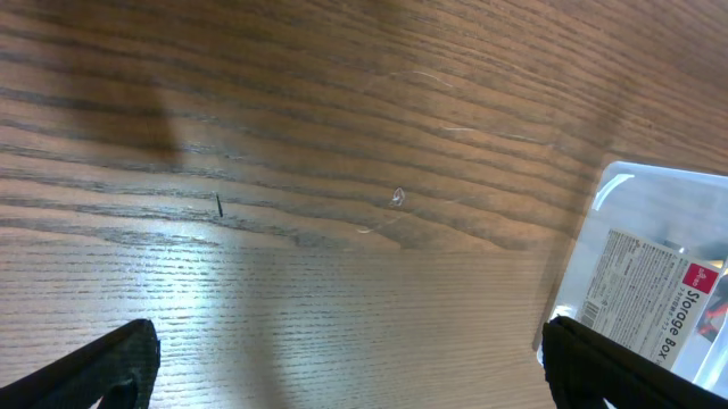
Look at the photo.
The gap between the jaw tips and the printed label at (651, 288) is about 0.20 m.
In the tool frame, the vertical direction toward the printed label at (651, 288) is down.
